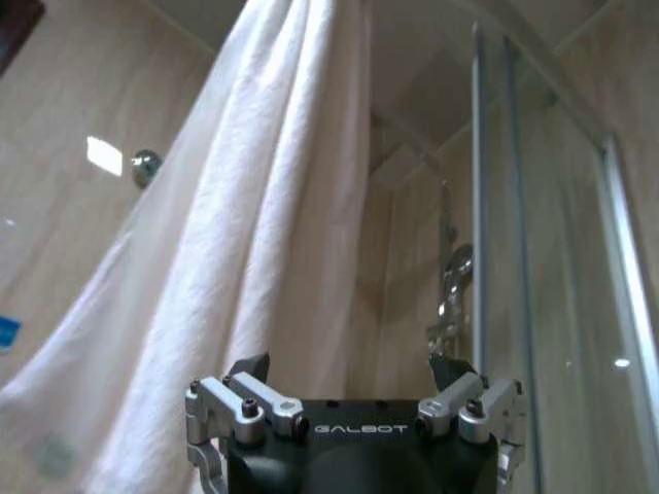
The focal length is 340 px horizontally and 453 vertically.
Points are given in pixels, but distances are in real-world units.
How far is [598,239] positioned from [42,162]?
4.285 feet

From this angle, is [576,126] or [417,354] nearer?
[576,126]

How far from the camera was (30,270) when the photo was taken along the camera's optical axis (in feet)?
2.615

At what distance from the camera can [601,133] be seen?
2.375 feet

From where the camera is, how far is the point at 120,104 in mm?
974

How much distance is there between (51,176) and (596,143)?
131.1cm

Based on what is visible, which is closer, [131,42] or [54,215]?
[54,215]

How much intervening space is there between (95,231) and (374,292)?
85.9 centimetres

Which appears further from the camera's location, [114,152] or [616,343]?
[114,152]

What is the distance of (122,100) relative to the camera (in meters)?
0.978

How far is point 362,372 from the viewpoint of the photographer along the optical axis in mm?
1130

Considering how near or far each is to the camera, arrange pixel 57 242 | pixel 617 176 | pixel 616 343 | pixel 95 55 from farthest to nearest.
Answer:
pixel 95 55, pixel 57 242, pixel 617 176, pixel 616 343

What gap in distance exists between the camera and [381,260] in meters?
1.239

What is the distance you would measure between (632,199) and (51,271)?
1.311 m

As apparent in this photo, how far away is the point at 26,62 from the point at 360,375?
1.168 m

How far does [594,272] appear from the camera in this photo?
630 millimetres

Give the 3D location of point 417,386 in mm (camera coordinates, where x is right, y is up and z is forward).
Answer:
(252, -308, 1011)

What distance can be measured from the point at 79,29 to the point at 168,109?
284 mm

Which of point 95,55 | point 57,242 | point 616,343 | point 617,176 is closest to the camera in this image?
point 616,343

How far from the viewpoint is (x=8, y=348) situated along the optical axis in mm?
750

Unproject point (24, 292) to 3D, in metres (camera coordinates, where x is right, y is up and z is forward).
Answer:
(-0.730, -0.075, 0.779)

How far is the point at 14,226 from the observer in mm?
807

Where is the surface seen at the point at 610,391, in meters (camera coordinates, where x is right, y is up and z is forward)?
(0.463, -0.178, 0.560)
